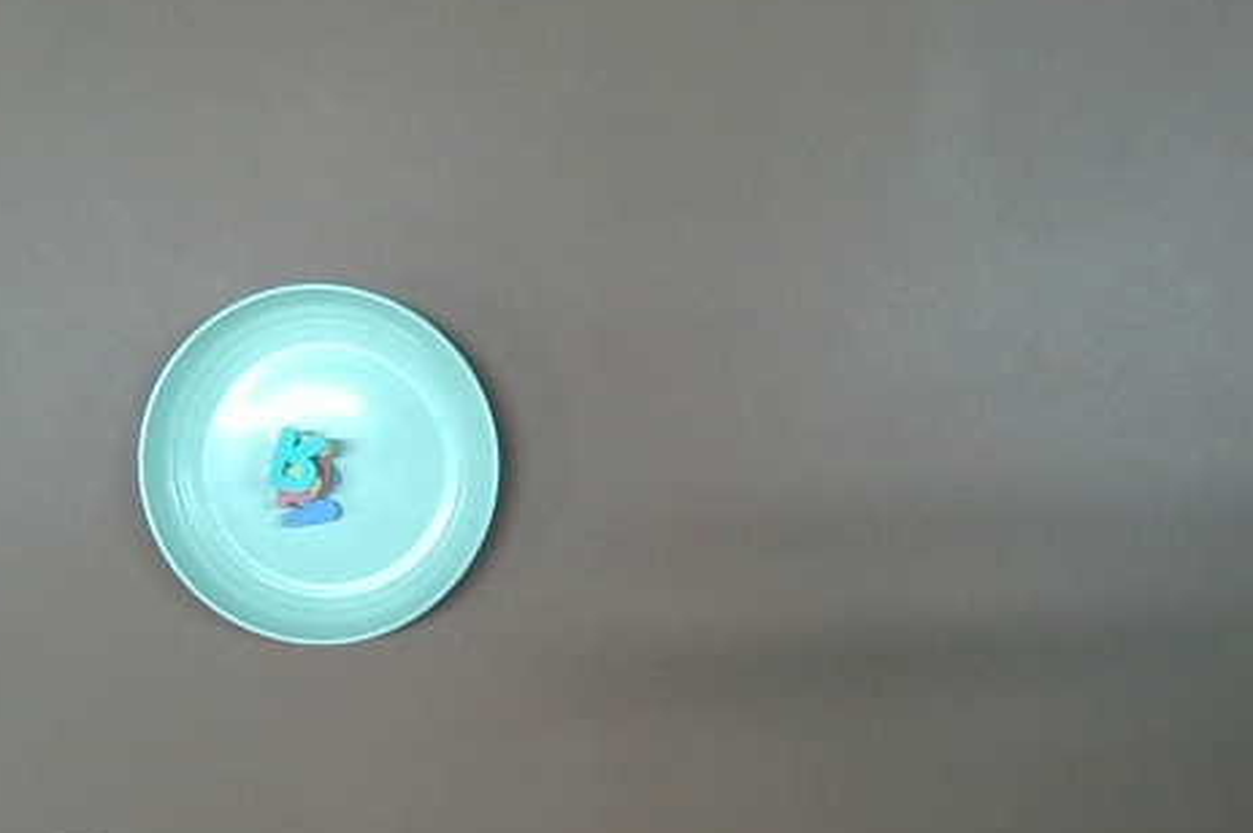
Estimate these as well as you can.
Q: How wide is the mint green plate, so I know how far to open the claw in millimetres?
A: The breadth of the mint green plate is about 199 millimeters.
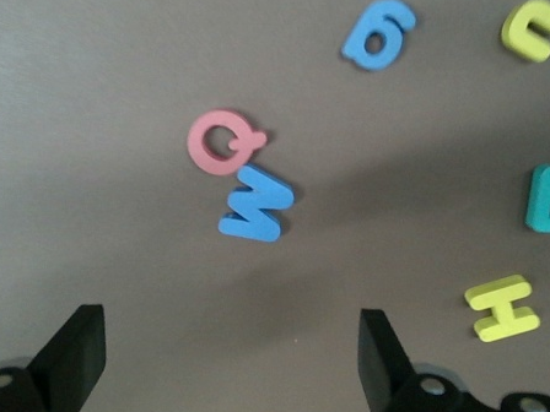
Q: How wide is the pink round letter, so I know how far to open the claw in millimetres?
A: The breadth of the pink round letter is about 34 millimeters.
